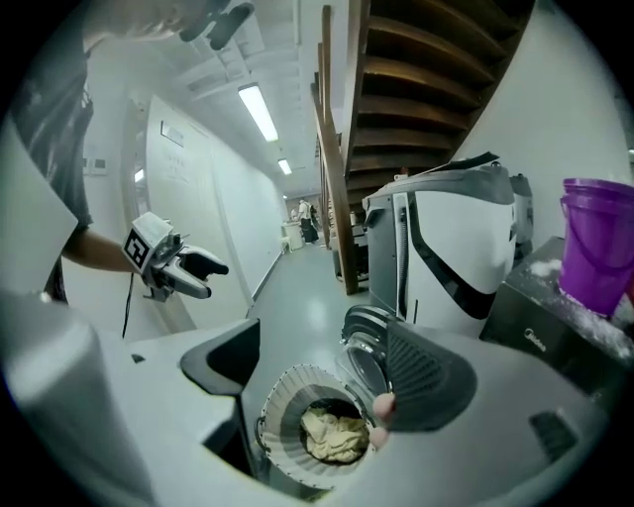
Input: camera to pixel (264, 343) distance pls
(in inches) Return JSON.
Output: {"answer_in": 45.9}
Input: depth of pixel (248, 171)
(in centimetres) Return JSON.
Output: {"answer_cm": 231.3}
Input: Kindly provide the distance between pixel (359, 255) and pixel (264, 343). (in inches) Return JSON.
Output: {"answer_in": 53.4}
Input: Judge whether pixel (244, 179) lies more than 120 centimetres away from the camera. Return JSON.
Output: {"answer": true}
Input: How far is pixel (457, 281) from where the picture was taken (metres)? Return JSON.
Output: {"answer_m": 0.370}
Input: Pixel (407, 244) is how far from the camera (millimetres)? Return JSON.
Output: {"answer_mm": 528}
